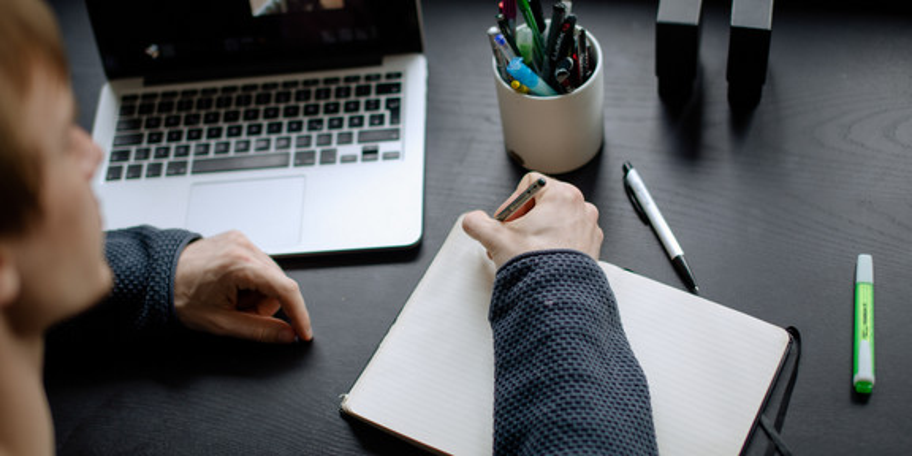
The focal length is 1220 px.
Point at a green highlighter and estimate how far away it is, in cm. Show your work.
Location: (863, 325)
Edge pixels: (863, 393), (865, 255)
Apparent span = √((865 − 863)² + (393 − 255)²) = 138 px
Physical span ≈ 10.7 cm
Distance = focal length × physical span ÷ apparent span = 1220 × 10.7 ÷ 138 = 94.6 cm
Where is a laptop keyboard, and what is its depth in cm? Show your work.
Location: (257, 127)
Edge pixels: (114, 140), (399, 111)
Apparent span = √((399 − 114)² + (140 − 111)²) = 286 px
Physical span ≈ 26.6 cm
Distance = focal length × physical span ÷ apparent span = 1220 × 26.6 ÷ 286 = 113.5 cm
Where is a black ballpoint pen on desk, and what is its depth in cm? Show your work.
Location: (656, 224)
Edge pixels: (624, 163), (697, 292)
Apparent span = √((697 − 624)² + (292 − 163)²) = 148 px
Physical span ≈ 12.6 cm
Distance = focal length × physical span ÷ apparent span = 1220 × 12.6 ÷ 148 = 103.9 cm
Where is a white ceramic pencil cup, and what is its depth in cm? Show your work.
Location: (554, 122)
Edge pixels: (504, 143), (604, 100)
Apparent span = √((604 − 504)² + (143 − 100)²) = 109 px
Physical span ≈ 9.2 cm
Distance = focal length × physical span ÷ apparent span = 1220 × 9.2 ÷ 109 = 103.0 cm
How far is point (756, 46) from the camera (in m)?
1.041
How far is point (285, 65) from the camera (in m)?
1.166
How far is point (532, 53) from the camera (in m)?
1.026
